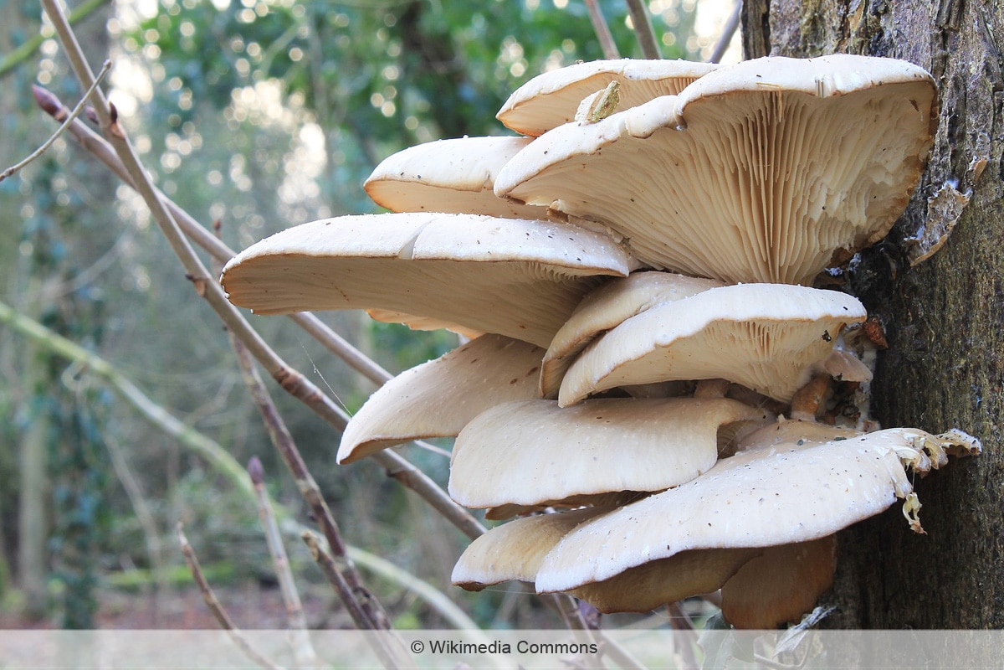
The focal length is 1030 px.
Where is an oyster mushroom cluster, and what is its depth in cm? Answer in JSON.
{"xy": [638, 321], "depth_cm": 22.6}
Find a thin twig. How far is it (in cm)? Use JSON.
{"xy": [209, 240], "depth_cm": 31.0}
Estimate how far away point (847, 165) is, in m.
0.236
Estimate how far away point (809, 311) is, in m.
0.214
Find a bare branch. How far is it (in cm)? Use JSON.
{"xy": [313, 498], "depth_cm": 30.7}
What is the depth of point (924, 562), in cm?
23.9
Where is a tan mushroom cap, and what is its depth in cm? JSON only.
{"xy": [745, 166], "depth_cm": 23.7}
